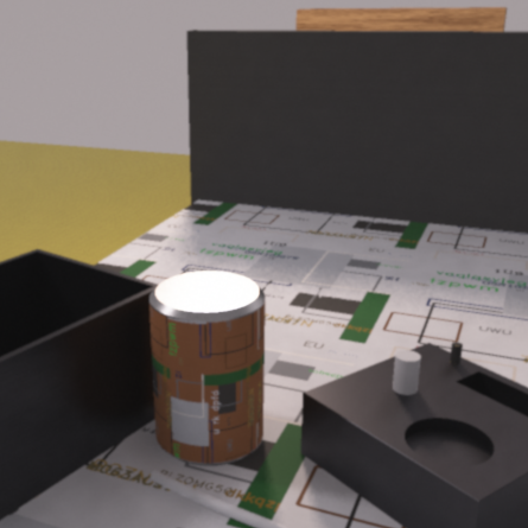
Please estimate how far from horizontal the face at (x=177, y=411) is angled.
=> 90°
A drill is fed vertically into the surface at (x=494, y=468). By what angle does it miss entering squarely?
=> 0°
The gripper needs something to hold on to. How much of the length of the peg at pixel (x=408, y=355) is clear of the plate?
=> 2.4cm
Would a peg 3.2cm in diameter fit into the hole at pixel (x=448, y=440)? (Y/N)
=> Y
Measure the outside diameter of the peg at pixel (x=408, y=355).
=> 1.5cm
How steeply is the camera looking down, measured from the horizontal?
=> 21°
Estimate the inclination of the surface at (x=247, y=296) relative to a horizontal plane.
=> 1°
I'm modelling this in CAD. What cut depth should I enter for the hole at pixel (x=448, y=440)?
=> 0.8cm
